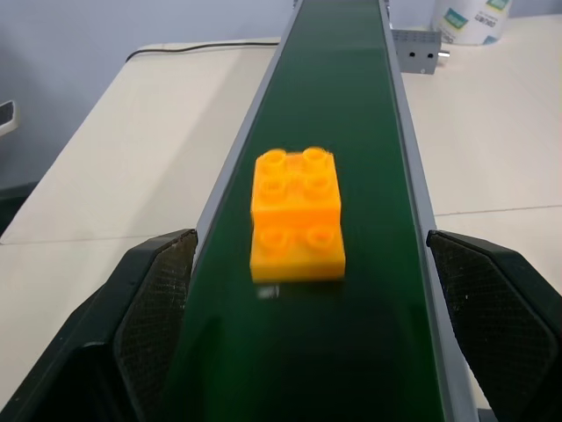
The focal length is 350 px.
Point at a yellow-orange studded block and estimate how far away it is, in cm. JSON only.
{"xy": [297, 214], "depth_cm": 11.3}
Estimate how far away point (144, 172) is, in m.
0.307
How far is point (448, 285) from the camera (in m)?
0.092
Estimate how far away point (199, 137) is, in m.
0.338
